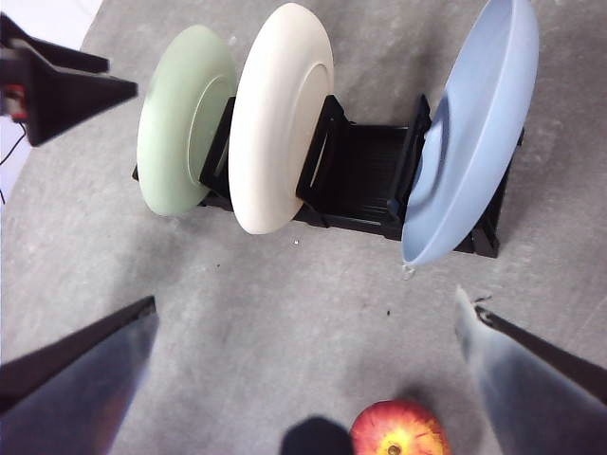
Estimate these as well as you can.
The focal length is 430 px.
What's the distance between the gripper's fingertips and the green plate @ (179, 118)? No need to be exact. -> Approx. 305 millimetres
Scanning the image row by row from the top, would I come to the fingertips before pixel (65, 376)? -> Yes
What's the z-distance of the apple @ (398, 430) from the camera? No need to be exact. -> Approx. 296 millimetres
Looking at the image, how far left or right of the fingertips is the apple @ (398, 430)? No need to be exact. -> Right by 61 millimetres
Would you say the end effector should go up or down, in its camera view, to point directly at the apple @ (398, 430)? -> Down
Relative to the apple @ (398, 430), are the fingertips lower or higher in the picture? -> Higher
